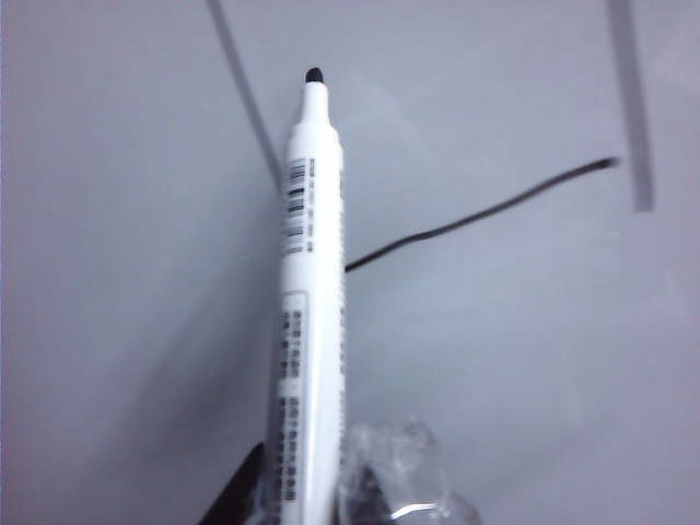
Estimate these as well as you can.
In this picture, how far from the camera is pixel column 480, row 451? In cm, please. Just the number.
20.2
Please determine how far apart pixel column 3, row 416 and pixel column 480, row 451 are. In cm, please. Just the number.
22.8
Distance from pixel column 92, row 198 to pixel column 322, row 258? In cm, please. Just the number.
13.0
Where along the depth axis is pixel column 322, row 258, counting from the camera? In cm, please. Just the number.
10.5
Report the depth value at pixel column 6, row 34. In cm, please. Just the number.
17.8
